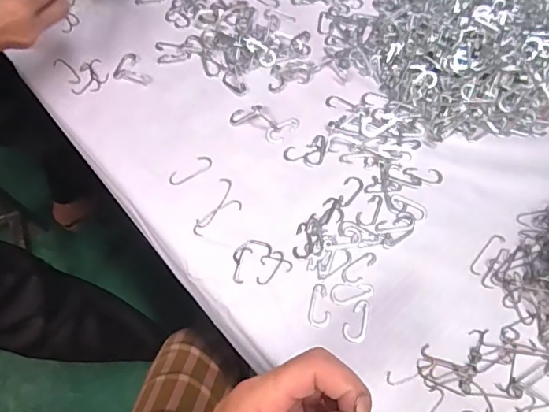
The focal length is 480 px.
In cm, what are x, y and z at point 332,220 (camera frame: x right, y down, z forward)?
(5.4, 1.4, 43.9)

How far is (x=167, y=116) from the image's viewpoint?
0.50 meters

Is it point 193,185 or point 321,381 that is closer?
point 321,381

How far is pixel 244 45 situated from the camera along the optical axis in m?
0.52

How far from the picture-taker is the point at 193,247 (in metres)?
0.44

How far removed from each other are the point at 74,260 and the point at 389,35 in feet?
3.46

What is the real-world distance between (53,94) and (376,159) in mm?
344

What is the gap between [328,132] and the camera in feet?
1.58

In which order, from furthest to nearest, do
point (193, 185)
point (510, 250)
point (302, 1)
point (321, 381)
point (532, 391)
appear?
point (302, 1) → point (193, 185) → point (510, 250) → point (532, 391) → point (321, 381)

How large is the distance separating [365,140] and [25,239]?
3.305 feet

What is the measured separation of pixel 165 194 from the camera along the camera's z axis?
46.1cm

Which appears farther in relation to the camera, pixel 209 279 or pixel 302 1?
pixel 302 1

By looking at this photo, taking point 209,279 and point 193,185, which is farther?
point 193,185

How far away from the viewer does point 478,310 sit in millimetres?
398

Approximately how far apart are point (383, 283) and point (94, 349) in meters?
0.67

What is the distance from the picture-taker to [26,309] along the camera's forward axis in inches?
30.08

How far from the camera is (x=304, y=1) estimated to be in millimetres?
570

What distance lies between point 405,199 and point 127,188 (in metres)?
0.26

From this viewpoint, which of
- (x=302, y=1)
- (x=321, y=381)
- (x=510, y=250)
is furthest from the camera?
(x=302, y=1)

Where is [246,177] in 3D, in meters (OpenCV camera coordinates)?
(-0.026, -0.027, 0.465)

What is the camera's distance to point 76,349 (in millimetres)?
865

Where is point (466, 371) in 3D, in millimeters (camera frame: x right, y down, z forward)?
(153, 131, 375)

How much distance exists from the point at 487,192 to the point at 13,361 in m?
1.15
